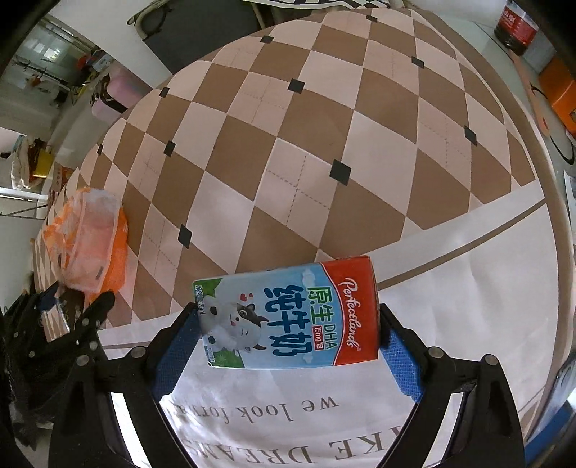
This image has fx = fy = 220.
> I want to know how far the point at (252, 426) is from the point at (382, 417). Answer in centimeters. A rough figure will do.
10 cm
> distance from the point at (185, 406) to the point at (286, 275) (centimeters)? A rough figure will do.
15 cm
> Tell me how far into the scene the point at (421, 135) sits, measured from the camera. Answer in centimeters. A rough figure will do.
11 cm
